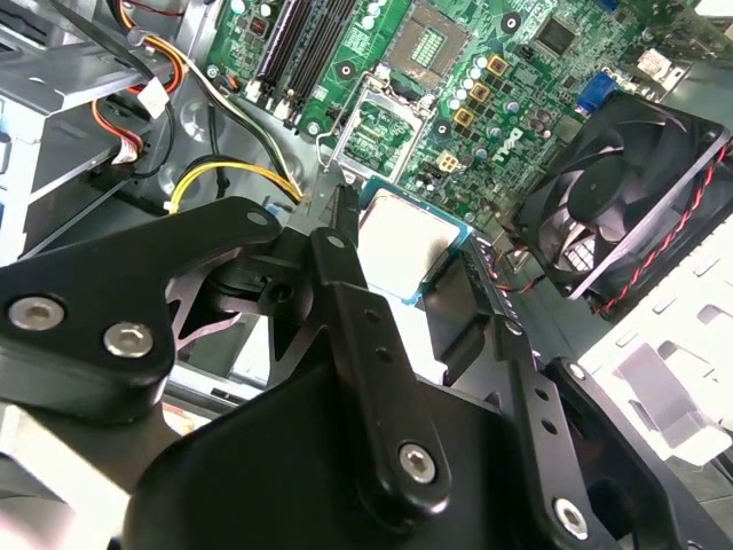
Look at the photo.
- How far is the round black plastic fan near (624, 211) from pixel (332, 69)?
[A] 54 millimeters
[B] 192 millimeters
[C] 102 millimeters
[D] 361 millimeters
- B
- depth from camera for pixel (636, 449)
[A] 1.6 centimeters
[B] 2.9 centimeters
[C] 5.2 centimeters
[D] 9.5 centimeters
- D
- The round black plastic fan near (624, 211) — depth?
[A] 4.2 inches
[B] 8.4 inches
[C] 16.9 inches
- B
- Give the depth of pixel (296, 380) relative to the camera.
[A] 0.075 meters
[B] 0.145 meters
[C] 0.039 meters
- A
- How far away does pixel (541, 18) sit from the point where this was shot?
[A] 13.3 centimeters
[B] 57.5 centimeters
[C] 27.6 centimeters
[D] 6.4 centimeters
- C
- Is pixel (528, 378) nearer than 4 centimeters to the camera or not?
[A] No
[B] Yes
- A
